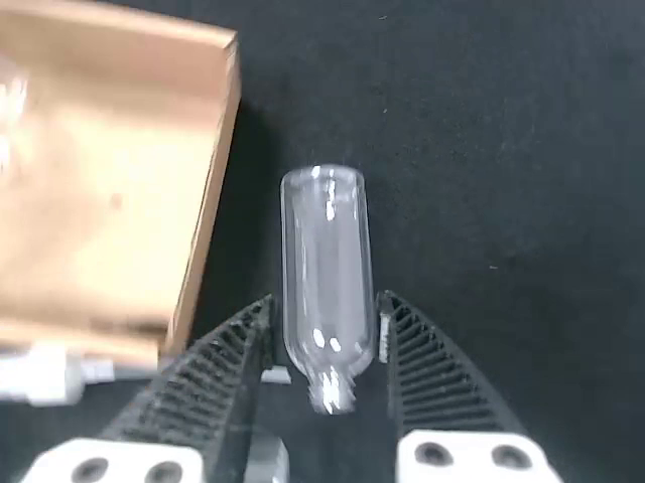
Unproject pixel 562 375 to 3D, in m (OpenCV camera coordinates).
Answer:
(0.127, 0.073, 0.238)

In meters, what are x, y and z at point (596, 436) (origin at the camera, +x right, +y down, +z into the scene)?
(0.143, 0.103, 0.233)

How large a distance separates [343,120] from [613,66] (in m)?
0.173

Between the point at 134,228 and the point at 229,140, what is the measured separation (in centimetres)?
6.4

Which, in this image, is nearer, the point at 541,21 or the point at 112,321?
the point at 112,321

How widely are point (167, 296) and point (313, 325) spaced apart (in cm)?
10.6

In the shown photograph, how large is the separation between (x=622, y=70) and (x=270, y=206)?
0.759 ft

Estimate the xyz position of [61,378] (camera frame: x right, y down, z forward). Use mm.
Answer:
(-104, 59, 188)

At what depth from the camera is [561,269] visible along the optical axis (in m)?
0.249

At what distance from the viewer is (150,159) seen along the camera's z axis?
0.766 ft

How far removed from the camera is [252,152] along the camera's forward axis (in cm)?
24.5

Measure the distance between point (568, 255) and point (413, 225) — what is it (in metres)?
0.088

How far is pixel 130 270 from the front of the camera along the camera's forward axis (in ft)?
0.727

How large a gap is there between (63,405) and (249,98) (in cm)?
17.8

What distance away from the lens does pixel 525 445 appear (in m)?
0.078

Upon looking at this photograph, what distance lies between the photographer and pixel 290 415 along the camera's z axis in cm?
22.0

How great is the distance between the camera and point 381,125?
10.03 inches

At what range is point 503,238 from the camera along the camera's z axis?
248mm

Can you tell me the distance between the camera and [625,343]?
0.244 meters
